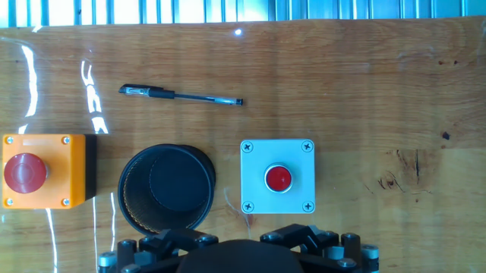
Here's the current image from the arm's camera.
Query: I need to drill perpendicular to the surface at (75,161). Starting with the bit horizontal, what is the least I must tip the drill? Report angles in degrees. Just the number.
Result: 4
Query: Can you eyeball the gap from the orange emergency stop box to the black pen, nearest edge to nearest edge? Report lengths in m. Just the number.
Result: 0.06
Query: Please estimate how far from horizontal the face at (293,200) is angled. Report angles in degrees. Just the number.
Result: 2
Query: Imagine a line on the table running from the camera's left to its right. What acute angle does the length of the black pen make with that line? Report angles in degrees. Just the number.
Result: 6
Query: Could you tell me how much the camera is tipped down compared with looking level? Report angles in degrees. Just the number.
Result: 89
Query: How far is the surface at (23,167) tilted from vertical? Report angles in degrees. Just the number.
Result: 83
